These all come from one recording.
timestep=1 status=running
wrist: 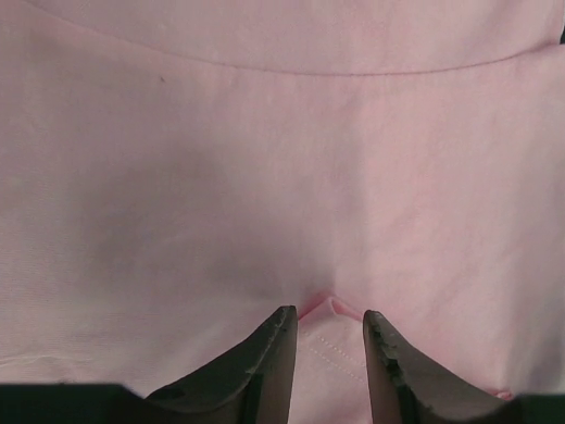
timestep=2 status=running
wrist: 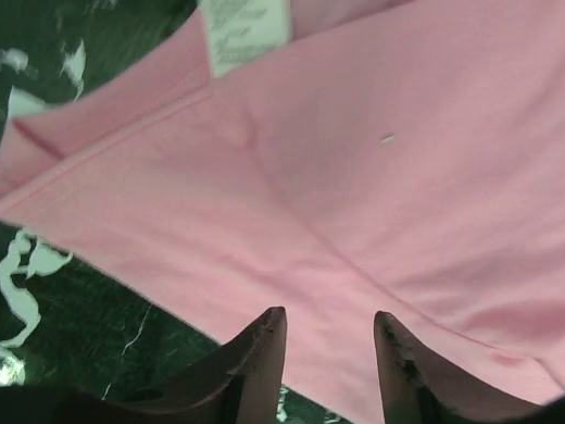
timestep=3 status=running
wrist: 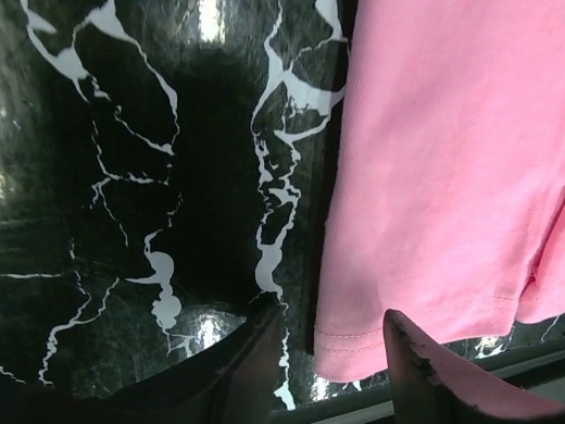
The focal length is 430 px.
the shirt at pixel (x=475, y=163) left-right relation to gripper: Right
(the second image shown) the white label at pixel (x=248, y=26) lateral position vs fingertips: 3.2 cm left
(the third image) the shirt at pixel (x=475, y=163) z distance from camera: 15.0 cm
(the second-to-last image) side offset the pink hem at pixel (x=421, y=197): 4.2 cm right
